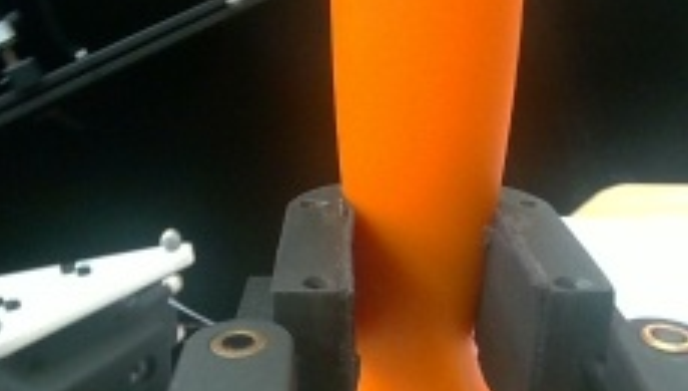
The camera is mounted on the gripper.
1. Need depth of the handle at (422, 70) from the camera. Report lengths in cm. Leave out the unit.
8.8
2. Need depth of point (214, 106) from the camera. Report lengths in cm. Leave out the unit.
65.9
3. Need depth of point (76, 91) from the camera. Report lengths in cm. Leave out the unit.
60.9
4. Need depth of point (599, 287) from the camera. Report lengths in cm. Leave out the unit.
7.6
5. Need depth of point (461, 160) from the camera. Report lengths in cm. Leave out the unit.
9.2
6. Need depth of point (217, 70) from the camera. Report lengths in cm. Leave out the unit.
65.6
